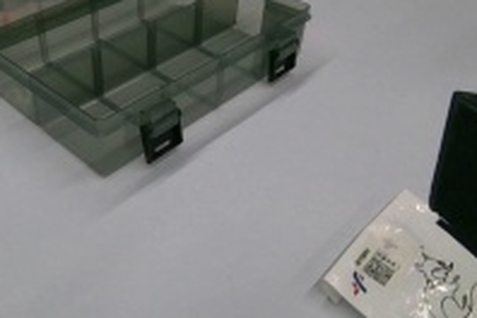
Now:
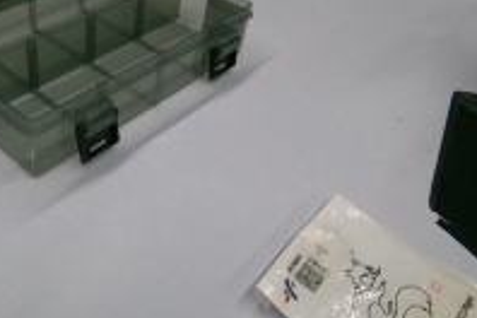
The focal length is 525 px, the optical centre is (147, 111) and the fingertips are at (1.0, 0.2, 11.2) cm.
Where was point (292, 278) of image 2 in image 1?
[360, 271]
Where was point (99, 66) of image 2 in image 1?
[160, 72]
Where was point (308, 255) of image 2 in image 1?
[376, 249]
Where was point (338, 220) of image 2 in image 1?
[406, 215]
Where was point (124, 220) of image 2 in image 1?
[189, 216]
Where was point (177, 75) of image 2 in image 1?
[237, 79]
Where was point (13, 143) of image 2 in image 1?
[81, 145]
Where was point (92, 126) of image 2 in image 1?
[157, 127]
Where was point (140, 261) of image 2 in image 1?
[207, 255]
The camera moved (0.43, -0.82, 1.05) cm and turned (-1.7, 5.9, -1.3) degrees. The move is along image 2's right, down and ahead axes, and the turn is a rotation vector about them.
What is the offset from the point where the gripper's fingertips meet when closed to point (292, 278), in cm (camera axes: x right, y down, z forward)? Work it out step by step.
Match in image 1: (360, 271)
Lens distortion: small
With the camera's turn undone = (360, 271) rotated by (1.7, -5.9, 1.3) degrees = (295, 253)
Disparity in y = 253 − 278 = -25 px
Pixels from centre = 253 − 111 = 142 px
Depth = (focal length × move down − pixels from centre × move ahead) / disparity = (525 × (-0.82) − 142 × 1.05) / (-25) = (-430.5 − 149.1) / (-25) = -579.6 / (-25) = 23.2 cm
Right of the camera = (x − centre x) × depth / focal length = (292 − 147) × 23.2 / 525 = 6.4 cm
Down from the camera = (y − centre y) × depth / focal length = (278 − 111) × 23.2 / 525 = 7.4 cm
From the fingertips = (right, down, depth) − fingertips = (6.4, 7.4, 23.2) − (1.0, 0.2, 11.2) = (5.4, 7.2, 12.0) cm
Is that point where the fingertips would close? no
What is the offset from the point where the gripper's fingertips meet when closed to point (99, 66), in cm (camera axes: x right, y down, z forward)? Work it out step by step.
Match in image 1: (160, 72)
Lens distortion: small
With the camera's turn undone = (160, 72) rotated by (1.7, -5.9, 1.3) degrees = (107, 56)
Disparity in y = 56 − 66 = -10 px
Pixels from centre = 56 − 111 = -55 px
Depth = (focal length × move down − pixels from centre × move ahead) / disparity = (525 × (-0.82) − (-55) × 1.05) / (-10) = (-430.5 − (-57.75)) / (-10) = -372.75 / (-10) = 37.3 cm
Right of the camera = (x − centre x) × depth / focal length = (99 − 147) × 37.3 / 525 = -3.4 cm
Down from the camera = (y − centre y) × depth / focal length = (66 − 111) × 37.3 / 525 = -3.2 cm
From the fingertips = (right, down, depth) − fingertips = (-3.4, -3.2, 37.3) − (1.0, 0.2, 11.2) = (-4.4, -3.4, 26.1) cm
Is that point where the fingertips would close? no
